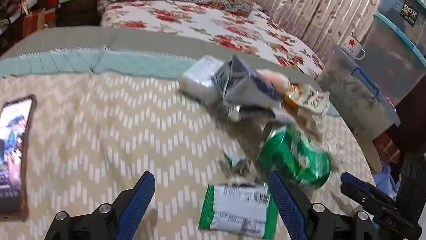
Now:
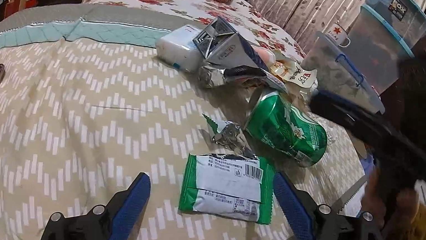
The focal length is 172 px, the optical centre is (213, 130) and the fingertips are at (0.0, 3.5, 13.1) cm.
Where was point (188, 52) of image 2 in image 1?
[207, 89]
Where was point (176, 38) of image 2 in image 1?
[197, 74]
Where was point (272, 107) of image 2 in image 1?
[280, 142]
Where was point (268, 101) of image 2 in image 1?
[277, 136]
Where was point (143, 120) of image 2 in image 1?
[171, 153]
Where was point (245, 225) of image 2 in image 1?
out of view
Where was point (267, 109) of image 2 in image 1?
[276, 144]
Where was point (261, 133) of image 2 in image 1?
[270, 164]
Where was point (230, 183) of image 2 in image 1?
[241, 207]
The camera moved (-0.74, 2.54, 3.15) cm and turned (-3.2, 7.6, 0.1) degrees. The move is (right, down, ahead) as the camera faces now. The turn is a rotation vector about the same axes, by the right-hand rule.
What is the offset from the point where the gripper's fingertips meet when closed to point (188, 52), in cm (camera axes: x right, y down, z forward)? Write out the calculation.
In image 1: (207, 89)
Lens distortion: too large to triangulate
Depth ≈ 19.6 cm
Right of the camera ≈ -3.1 cm
Down from the camera ≈ -9.6 cm
From the fingertips = (right, down, depth) - fingertips = (-3.1, -9.6, 19.6) - (0.0, 3.5, 13.1) = (-3.1, -13.1, 6.5) cm
If I closed now, would that point be between the fingertips? no
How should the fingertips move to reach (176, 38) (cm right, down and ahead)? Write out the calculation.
In image 1: (197, 74)
Lens distortion: too large to triangulate
Depth ≈ 20.0 cm
Right of the camera ≈ -4.8 cm
Down from the camera ≈ -12.2 cm
From the fingertips = (right, down, depth) - fingertips = (-4.8, -12.2, 20.0) - (0.0, 3.5, 13.1) = (-4.8, -15.7, 6.9) cm
If I closed now, would that point be between the fingertips? no
